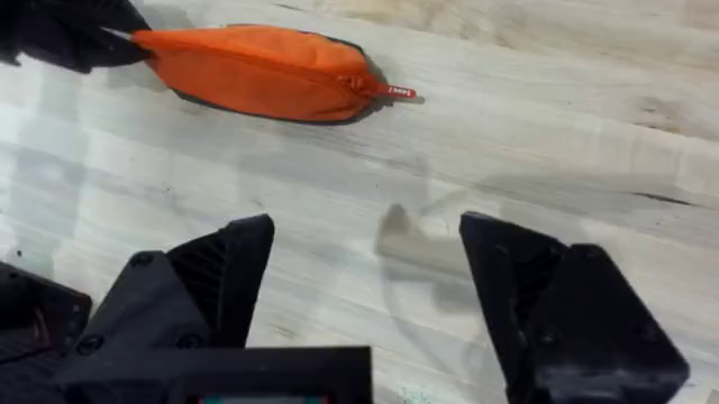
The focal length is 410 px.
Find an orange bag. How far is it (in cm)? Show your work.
Location: (263, 71)
Opposite edges: (153, 53), (415, 93)
Apparent span = √((415 - 153)² + (93 - 53)²) = 265 px
True span ≈ 24.6 cm
Depth = focal length × true span / apparent span = 410 × 24.6 / 265 = 38.1 cm
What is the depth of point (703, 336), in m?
0.357
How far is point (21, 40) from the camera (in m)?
0.339
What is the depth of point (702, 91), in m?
0.354
